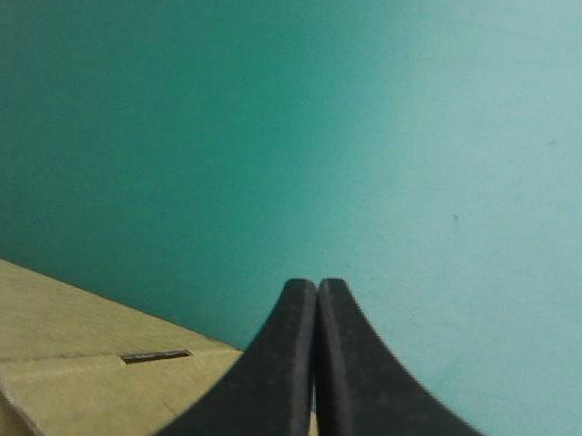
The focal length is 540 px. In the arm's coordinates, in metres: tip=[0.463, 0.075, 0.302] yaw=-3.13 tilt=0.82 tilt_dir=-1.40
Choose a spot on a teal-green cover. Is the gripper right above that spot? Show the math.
Teal-green cover: pixel (204, 121)
Going straight down, the gripper lands at: (369, 391)
Offset right in the image: about -0.124 m
Offset up in the image: about 0.197 m
Image right, in the arm's axes = (cos(yaw), sin(yaw)) = (cos(-3.13), sin(-3.13)) = (-1.000, -0.012)
Image up, in the arm's axes = (-sin(yaw), cos(yaw)) = (0.012, -1.000)
Move = offset right * image right + offset up * image up = -0.124 * (-1.000, -0.012) + 0.197 * (0.012, -1.000) = (0.126, -0.196) m
Goal = tip + move = (0.463, 0.075) + (0.126, -0.196) = (0.589, -0.121) m
Length of the move = sqrt(0.126^2 + (-0.196)^2) = 0.233 m
Lined up (within 0.02 m)? 0.233 >= 0.02, so no
